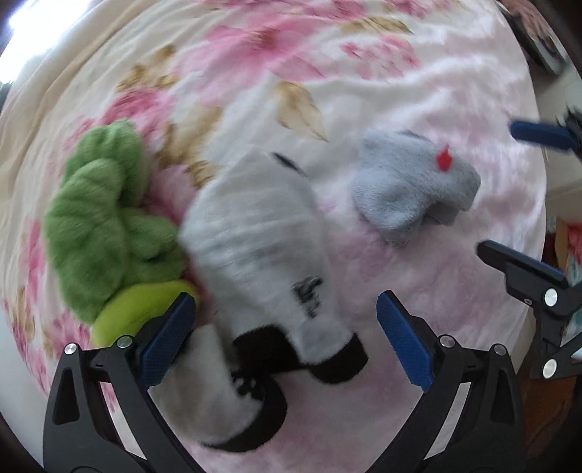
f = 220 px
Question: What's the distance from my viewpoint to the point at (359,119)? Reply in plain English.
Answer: 13.0 cm from the camera.

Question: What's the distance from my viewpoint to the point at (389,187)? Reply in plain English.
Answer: 9.5 cm from the camera.

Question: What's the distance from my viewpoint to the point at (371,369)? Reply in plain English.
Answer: 11.1 cm from the camera.

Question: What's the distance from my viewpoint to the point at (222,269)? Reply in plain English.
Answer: 8.0 cm from the camera.

